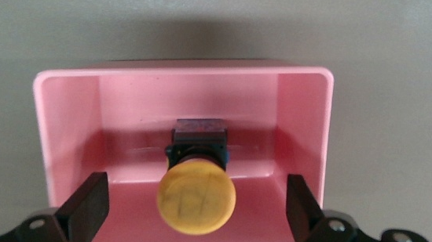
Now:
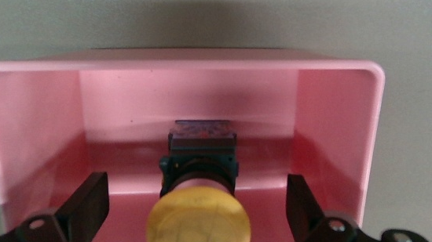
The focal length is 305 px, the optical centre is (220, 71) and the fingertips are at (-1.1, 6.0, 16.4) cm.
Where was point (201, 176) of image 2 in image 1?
[198, 157]
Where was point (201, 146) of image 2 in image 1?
[198, 137]
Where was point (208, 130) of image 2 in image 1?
[204, 126]
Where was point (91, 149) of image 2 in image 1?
[108, 143]
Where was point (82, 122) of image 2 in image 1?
[100, 120]
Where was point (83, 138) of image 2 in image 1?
[101, 134]
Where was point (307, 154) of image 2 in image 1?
[285, 145]
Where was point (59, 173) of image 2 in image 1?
[85, 160]
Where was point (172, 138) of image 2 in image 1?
[175, 132]
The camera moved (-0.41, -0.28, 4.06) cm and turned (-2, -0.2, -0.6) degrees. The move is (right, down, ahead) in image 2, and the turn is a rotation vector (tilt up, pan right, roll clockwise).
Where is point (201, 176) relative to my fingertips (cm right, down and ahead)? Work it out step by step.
Match in image 1: (198, 157)
Lens distortion: small
With the camera's turn undone = (198, 157) rotated by (2, 0.2, 0.6) degrees = (198, 145)
Shift in y = 145 - 176 = -31 px
Pixels from centre = 145 - 71 = 74 px
Depth = (focal length * move down - pixels from centre * move ahead) / shift = (305 * (-0.28) - 74 * 4.06) / (-31) = (-85.4 - 300.44) / (-31) = -385.84 / (-31) = 12.4 cm
Right of the camera = (x - centre x) * depth / focal length = (201 - 220) * 12.4 / 305 = -0.8 cm
Down from the camera = (y - centre y) * depth / focal length = (176 - 71) * 12.4 / 305 = 4.3 cm
From the fingertips = (right, down, depth) - fingertips = (-0.8, 4.3, 12.4) - (-1.1, 6.0, 16.4) = (0.3, -1.7, -4.0) cm
Between the fingers? no
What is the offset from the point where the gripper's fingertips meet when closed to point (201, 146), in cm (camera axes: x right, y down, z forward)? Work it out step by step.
Match in image 1: (198, 137)
Lens distortion: small
With the camera's turn undone = (198, 137) rotated by (2, 0.2, 0.6) degrees = (199, 126)
Shift in y = 126 - 146 = -20 px
Pixels from centre = 126 - 71 = 55 px
Depth = (focal length * move down - pixels from centre * move ahead) / shift = (305 * (-0.28) - 55 * 4.06) / (-20) = (-85.4 - 223.3) / (-20) = -308.7 / (-20) = 15.4 cm
Right of the camera = (x - centre x) * depth / focal length = (201 - 220) * 15.4 / 305 = -1.0 cm
Down from the camera = (y - centre y) * depth / focal length = (146 - 71) * 15.4 / 305 = 3.8 cm
From the fingertips = (right, down, depth) - fingertips = (-1.0, 3.8, 15.4) - (-1.1, 6.0, 16.4) = (0.1, -2.2, -1.0) cm
Between the fingers? no
